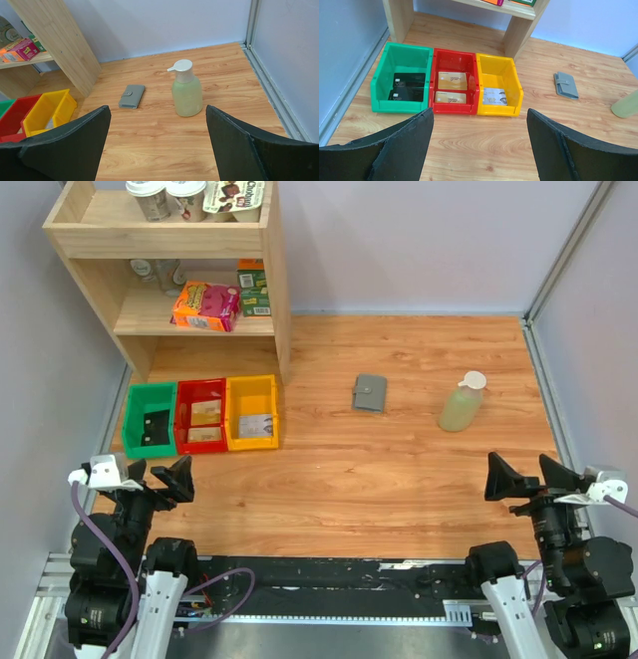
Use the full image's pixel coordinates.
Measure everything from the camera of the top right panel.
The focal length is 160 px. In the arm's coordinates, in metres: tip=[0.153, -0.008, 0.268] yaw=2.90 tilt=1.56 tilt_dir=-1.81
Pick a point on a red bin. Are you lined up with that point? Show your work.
Red bin: at (452, 109)
Spot straight below the gripper: (452, 173)
Gap right in the picture ≈ -0.018 m
Gap up in the picture ≈ 0.138 m
Picture right, in the arm's axes = (cos(yaw), sin(yaw)) = (cos(2.90), sin(2.90)) = (-0.971, 0.239)
Picture up, in the arm's axes = (-sin(yaw), cos(yaw)) = (-0.239, -0.971)
Move = gap right * picture right + gap up * picture up = -0.018 * (-0.971, 0.239) + 0.138 * (-0.239, -0.971) = (-0.016, -0.138) m
New position = tip + move = (0.153, -0.008) + (-0.016, -0.138) = (0.137, -0.146) m
Length of the move = sqrt((-0.016)^2 + (-0.138)^2) = 0.139 m
Lined up (within 0.02 m)? 0.139 >= 0.02, so no
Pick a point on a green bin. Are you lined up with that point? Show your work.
Green bin: at (400, 107)
Spot straight below the gripper: (452, 173)
Gap right in the picture ≈ -0.138 m
Gap up in the picture ≈ 0.122 m
Picture right, in the arm's axes = (cos(yaw), sin(yaw)) = (cos(2.90), sin(2.90)) = (-0.971, 0.239)
Picture up, in the arm's axes = (-sin(yaw), cos(yaw)) = (-0.239, -0.971)
Move = gap right * picture right + gap up * picture up = -0.138 * (-0.971, 0.239) + 0.122 * (-0.239, -0.971) = (0.105, -0.151) m
New position = tip + move = (0.153, -0.008) + (0.105, -0.151) = (0.258, -0.159) m
Length of the move = sqrt(0.105^2 + (-0.151)^2) = 0.184 m
Lined up (within 0.02 m)? 0.184 >= 0.02, so no
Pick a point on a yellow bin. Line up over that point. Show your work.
Yellow bin: at (497, 109)
Spot straight below the gripper: (452, 173)
Gap right in the picture ≈ 0.098 m
Gap up in the picture ≈ 0.151 m
Picture right, in the arm's axes = (cos(yaw), sin(yaw)) = (cos(2.90), sin(2.90)) = (-0.971, 0.239)
Picture up, in the arm's axes = (-sin(yaw), cos(yaw)) = (-0.239, -0.971)
Move = gap right * picture right + gap up * picture up = 0.098 * (-0.971, 0.239) + 0.151 * (-0.239, -0.971) = (-0.131, -0.123) m
New position = tip + move = (0.153, -0.008) + (-0.131, -0.123) = (0.022, -0.131) m
Length of the move = sqrt((-0.131)^2 + (-0.123)^2) = 0.180 m
Lined up already (within 0.02 m)? 0.180 >= 0.02, so no
